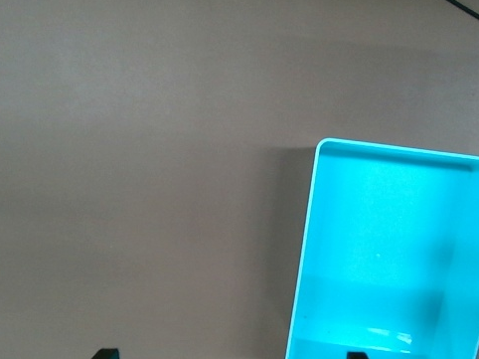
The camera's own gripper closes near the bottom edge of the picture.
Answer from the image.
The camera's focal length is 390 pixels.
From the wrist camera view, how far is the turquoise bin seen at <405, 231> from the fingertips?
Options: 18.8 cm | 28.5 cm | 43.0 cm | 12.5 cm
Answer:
43.0 cm
